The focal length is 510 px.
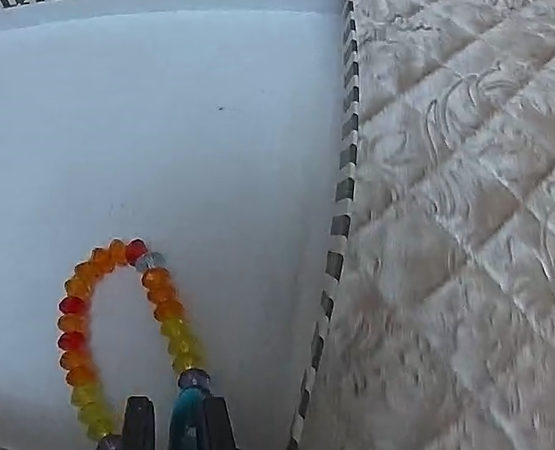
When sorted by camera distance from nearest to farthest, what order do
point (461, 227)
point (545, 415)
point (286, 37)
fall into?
point (545, 415) < point (461, 227) < point (286, 37)

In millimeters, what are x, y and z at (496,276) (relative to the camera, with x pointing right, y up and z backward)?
(77, -15, -164)

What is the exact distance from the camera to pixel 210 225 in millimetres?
176

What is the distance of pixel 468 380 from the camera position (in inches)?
5.76

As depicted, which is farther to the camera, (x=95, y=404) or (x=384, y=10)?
(x=384, y=10)

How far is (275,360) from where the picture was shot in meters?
0.148

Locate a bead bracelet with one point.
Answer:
(77,336)

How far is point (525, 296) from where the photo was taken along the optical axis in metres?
0.160

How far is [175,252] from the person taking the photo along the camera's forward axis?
0.171 m

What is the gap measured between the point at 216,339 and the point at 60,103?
0.455 feet

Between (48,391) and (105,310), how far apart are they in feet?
0.110

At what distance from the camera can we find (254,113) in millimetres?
201

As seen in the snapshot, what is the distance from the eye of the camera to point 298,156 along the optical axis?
0.188 m

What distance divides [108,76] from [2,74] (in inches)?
2.74

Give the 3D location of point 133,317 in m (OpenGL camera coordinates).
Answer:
(-0.047, -0.030, -0.159)

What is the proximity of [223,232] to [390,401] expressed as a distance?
3.10 inches

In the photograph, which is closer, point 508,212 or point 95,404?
point 95,404

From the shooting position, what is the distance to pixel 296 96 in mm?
204
